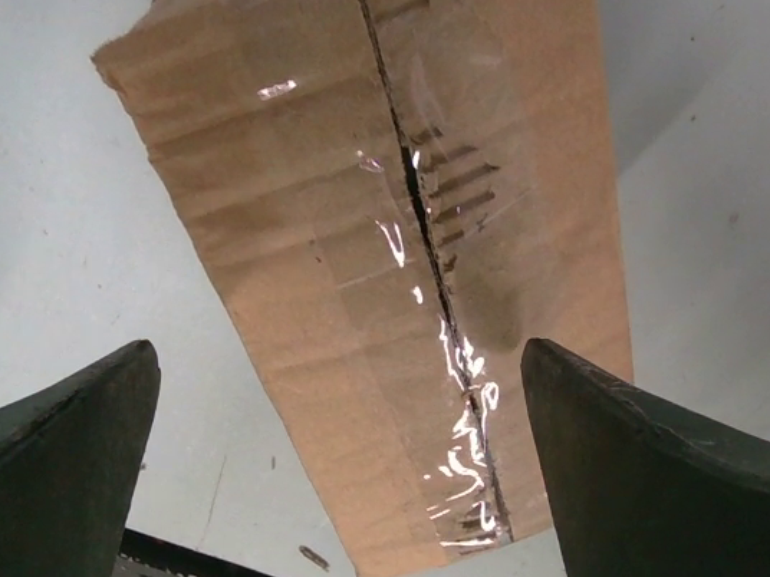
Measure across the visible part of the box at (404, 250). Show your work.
Physical size ≈ 9.7 cm
Edges: (219, 292), (616, 204)
Apparent size = √((616 - 219)² + (292 - 204)²) = 407 px
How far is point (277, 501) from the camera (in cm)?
34.7
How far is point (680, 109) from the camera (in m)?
0.266
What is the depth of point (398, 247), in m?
0.139
